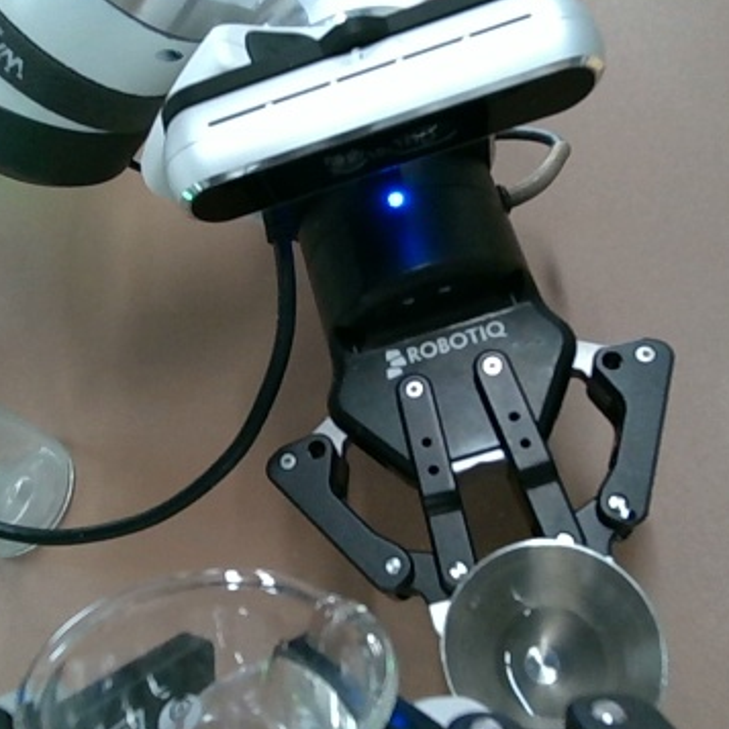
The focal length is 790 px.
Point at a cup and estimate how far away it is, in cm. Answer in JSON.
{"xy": [207, 709], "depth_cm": 13.2}
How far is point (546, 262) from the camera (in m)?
0.37
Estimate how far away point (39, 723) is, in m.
0.11
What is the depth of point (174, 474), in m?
0.41
